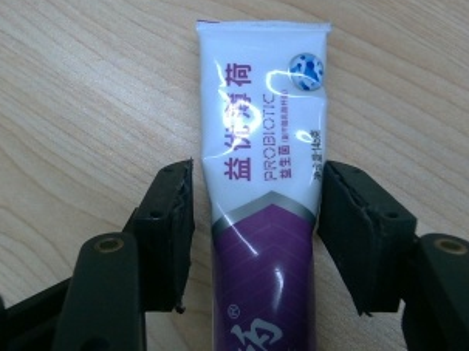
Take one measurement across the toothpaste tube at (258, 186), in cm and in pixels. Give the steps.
Physical size ≈ 2.8 cm
Opposite edges: (208, 186), (319, 186)
Size in the image = 319 - 208 = 111 px
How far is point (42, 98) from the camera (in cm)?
12.5
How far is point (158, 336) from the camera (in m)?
0.11
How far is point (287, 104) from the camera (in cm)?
8.8
